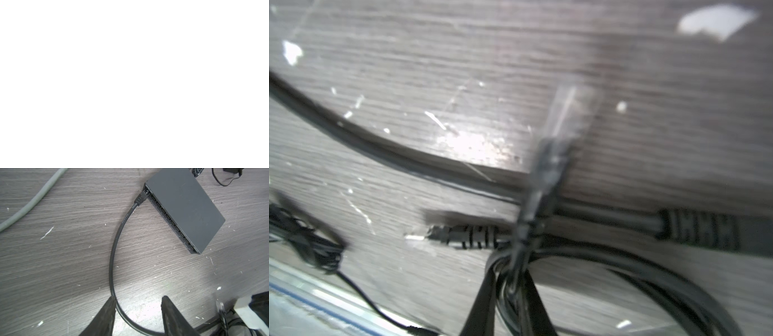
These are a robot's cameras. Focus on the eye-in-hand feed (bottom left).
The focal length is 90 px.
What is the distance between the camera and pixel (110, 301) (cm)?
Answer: 9.0 cm
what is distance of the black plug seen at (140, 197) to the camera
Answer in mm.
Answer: 166 mm
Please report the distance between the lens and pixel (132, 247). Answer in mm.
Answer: 170 mm
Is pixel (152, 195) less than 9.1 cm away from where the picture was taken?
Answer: no
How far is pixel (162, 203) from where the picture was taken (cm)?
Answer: 16.7 cm
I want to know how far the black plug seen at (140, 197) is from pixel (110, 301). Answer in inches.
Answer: 6.1 in
